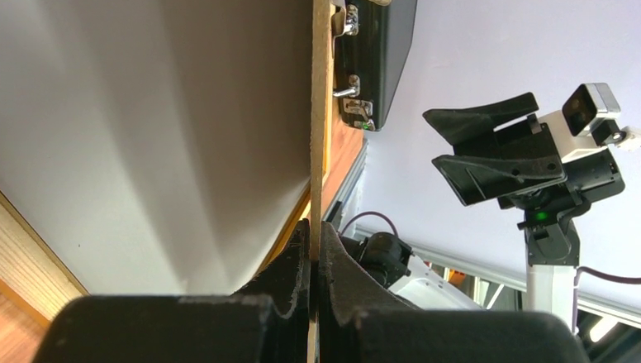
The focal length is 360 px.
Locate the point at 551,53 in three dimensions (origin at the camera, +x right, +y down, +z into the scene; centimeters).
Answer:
(39.6, -22.0, 61.1)

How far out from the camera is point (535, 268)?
48.4cm

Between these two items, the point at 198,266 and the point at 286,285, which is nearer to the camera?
the point at 286,285

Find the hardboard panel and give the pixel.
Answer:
(318,107)

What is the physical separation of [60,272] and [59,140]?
5.4 cm

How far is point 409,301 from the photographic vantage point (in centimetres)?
58.9

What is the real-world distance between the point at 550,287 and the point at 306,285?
52.9 centimetres

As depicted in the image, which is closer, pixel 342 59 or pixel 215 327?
pixel 215 327

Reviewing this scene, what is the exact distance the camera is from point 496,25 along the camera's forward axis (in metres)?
0.617

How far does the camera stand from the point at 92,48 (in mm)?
147

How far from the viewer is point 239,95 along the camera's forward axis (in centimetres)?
26.2

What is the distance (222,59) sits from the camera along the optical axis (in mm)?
232

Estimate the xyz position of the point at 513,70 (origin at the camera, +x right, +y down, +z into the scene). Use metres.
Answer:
(0.351, -0.201, 0.648)

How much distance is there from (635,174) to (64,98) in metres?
0.881

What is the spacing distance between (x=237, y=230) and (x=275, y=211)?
78mm

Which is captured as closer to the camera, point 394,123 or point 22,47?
point 22,47

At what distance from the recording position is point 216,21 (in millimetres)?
217

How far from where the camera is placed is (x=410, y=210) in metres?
0.923
